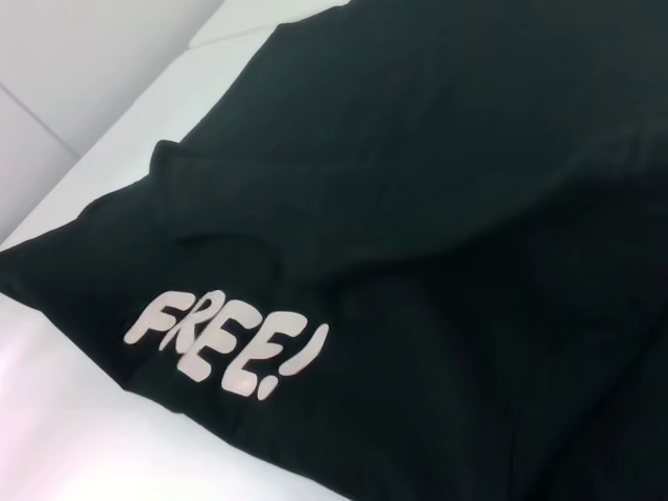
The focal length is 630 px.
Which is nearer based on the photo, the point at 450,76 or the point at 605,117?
the point at 605,117

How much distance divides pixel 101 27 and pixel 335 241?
0.703 meters

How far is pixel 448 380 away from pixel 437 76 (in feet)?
0.815

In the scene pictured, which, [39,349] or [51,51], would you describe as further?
[51,51]

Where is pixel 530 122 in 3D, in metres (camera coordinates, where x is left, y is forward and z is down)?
(-0.104, 0.348, -0.071)

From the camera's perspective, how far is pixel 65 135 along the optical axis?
90.6cm

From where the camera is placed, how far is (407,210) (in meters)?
0.359

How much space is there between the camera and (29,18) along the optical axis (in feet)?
2.787

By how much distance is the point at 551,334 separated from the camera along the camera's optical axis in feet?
0.838

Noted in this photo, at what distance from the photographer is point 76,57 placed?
89.6 centimetres

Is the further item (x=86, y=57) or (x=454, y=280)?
(x=86, y=57)

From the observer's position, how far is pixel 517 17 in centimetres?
43.1

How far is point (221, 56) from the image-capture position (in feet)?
2.573

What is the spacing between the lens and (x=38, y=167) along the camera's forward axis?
2.926 feet

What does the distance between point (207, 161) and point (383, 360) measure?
338 mm

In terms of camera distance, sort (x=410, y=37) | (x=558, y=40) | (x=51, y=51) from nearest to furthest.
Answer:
(x=558, y=40)
(x=410, y=37)
(x=51, y=51)

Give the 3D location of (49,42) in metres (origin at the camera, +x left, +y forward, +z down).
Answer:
(0.396, 0.871, -0.286)

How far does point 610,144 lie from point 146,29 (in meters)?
0.816

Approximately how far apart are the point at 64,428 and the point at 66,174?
514 millimetres

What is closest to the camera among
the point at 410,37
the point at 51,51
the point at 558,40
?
the point at 558,40

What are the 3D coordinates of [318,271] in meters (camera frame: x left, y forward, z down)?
(0.012, 0.360, 0.011)

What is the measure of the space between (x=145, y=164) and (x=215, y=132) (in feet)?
0.384

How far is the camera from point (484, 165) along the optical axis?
0.347 metres
